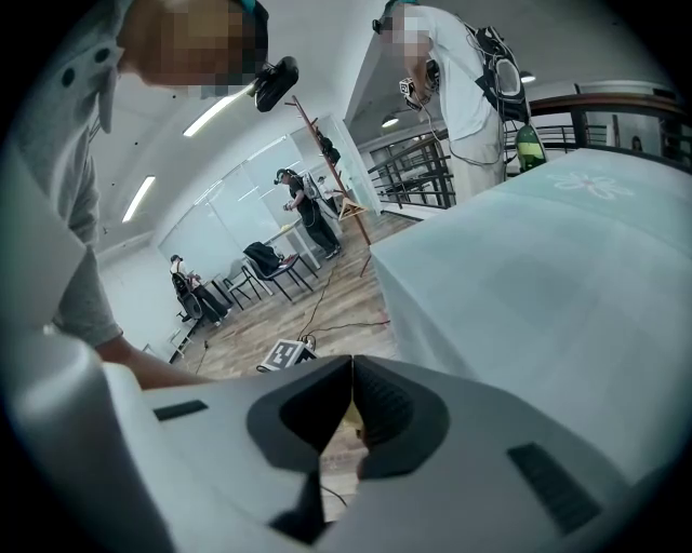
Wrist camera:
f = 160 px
- the surface at (x=409, y=264)-to-surface at (x=248, y=248) depth gap: 1.51m.
- the surface at (x=476, y=167)-to-surface at (x=266, y=221) depth gap: 2.45m.
- the surface at (x=427, y=297)-to-surface at (x=284, y=315) depth gap: 1.58m.
- range to the surface at (x=283, y=219): 2.98m.
- 3D dist the surface at (x=284, y=315) to the surface at (x=476, y=167): 1.93m.
- the surface at (x=266, y=221) → the surface at (x=409, y=264) length: 3.44m.
